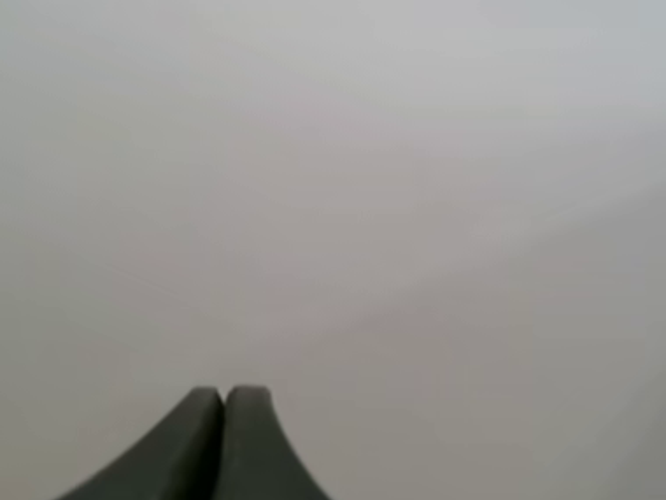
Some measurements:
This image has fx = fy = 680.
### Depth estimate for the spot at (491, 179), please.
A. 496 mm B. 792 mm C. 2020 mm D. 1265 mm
A

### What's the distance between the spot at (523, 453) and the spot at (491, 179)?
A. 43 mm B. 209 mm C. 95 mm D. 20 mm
B

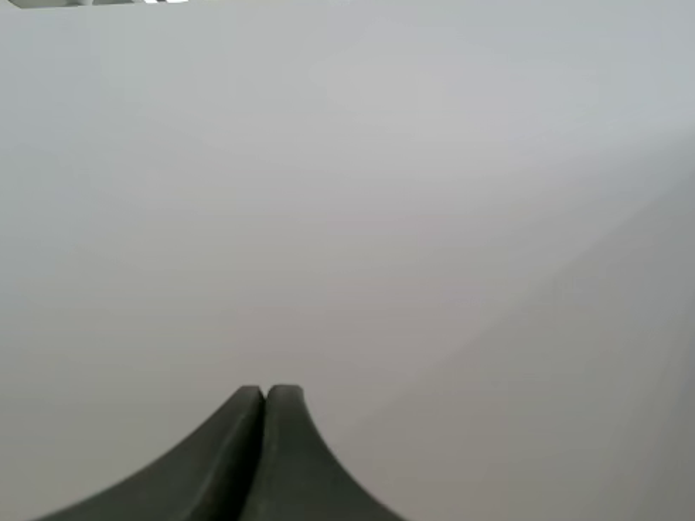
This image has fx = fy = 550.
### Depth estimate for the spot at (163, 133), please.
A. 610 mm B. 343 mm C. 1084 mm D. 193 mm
A

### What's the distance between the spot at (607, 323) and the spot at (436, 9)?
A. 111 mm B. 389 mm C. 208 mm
B

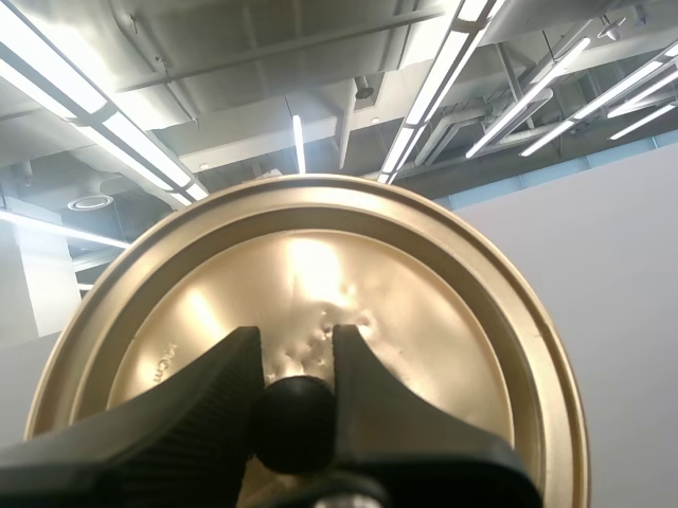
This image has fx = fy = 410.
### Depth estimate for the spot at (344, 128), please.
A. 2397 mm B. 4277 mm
B

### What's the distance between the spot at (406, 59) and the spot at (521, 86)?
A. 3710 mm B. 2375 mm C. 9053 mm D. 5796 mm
B

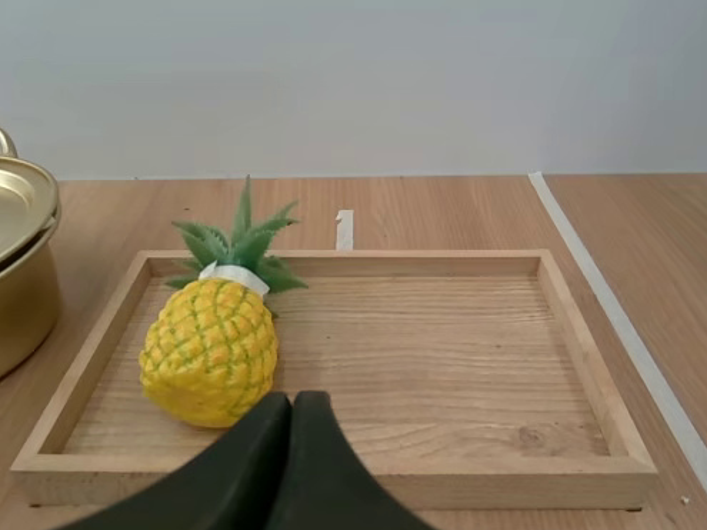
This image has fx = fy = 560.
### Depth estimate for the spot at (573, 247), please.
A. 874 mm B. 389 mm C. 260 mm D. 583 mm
B

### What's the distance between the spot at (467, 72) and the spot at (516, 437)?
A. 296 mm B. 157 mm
A

